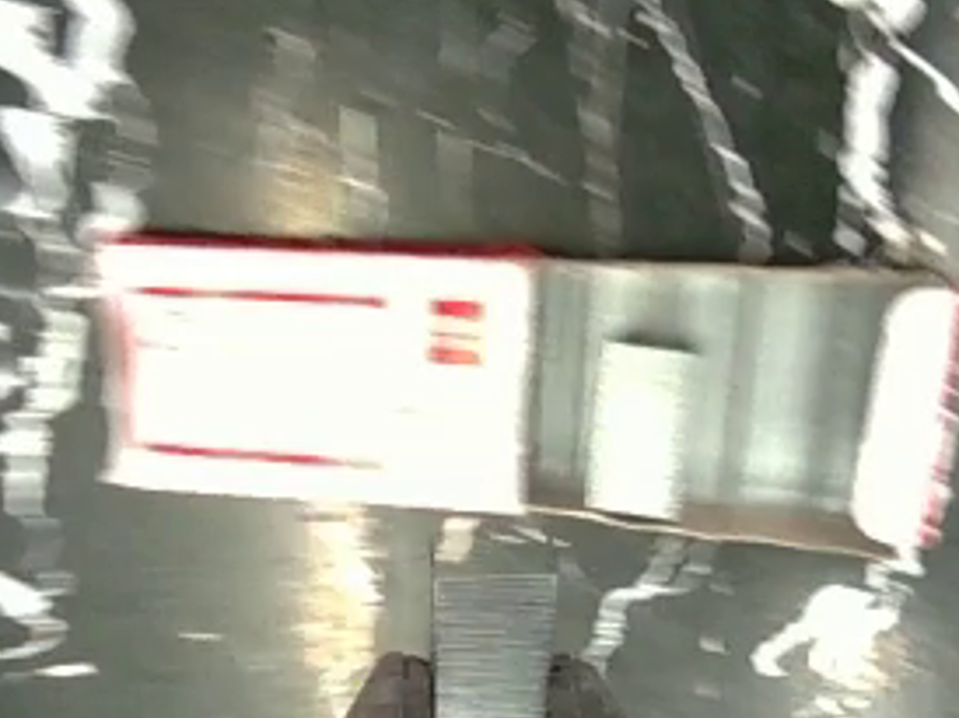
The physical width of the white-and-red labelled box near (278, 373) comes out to 1.5 in.
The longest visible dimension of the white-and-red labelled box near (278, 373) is 2.6 in.
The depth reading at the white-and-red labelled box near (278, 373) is 8.3 in.
